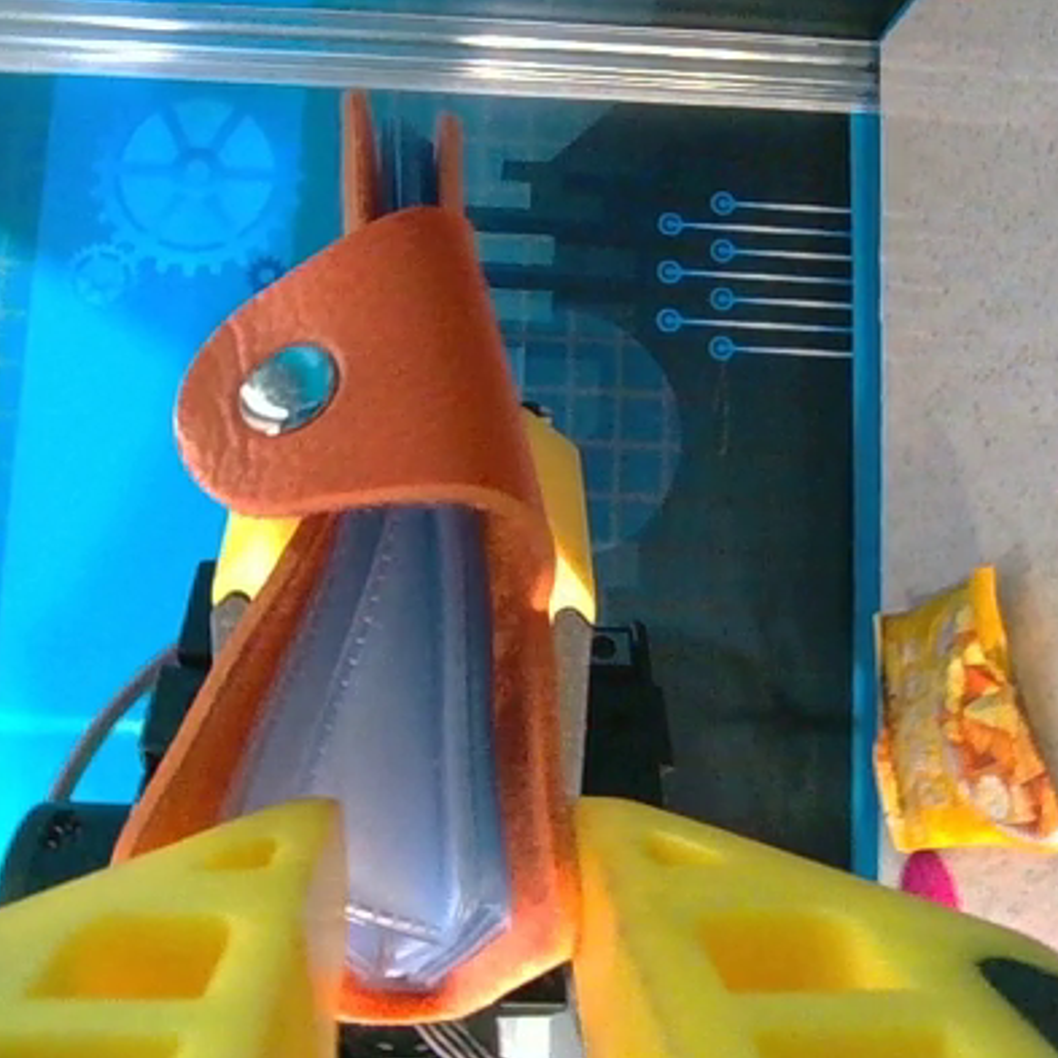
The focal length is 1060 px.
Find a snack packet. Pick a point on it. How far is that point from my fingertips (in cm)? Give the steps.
Where the fingertips would meet: at (455, 851), depth ≈ 9.3 cm
Snack packet: at (965, 779), depth ≈ 51.0 cm
Forward = object depth − fingertip depth = 51.0 − 9.3 = 41.7 cm
Right of the fingertips ≈ 25.4 cm
Down from the fingertips ≈ 12.1 cm
Distance = √(forward² + right² + down²) = √(41.7² + 25.4² + 12.1²) = 50.3 cm
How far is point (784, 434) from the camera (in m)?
0.761
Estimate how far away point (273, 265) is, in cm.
77.5
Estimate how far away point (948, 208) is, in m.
0.609
